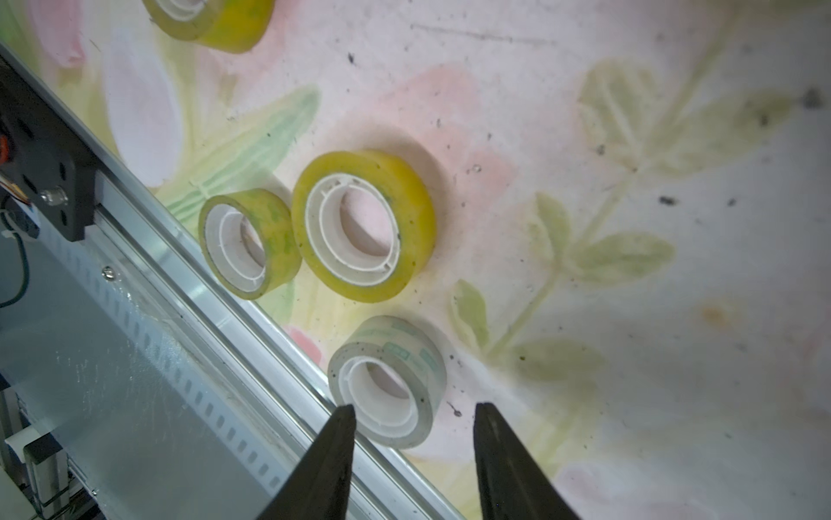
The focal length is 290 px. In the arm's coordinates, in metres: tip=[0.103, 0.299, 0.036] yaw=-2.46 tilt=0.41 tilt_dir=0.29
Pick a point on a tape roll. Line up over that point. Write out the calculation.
Tape roll: pixel (402, 360)
Going straight down, the gripper lands at: (423, 397)
Error right in the picture: about -0.008 m
Error up in the picture: about 0.013 m
Picture right, in the arm's axes = (cos(yaw), sin(yaw)) = (cos(-2.46), sin(-2.46)) = (-0.777, -0.630)
Picture up, in the arm's axes = (-sin(yaw), cos(yaw)) = (0.630, -0.777)
Move = error right * picture right + error up * picture up = -0.008 * (-0.777, -0.630) + 0.013 * (0.630, -0.777) = (0.014, -0.005) m
Goal = tip + move = (0.103, 0.299) + (0.014, -0.005) = (0.117, 0.294) m
Length of the move = sqrt(0.014^2 + (-0.005)^2) = 0.015 m
Lined up to begin with (within 0.02 m)? 0.015 < 0.02, so yes
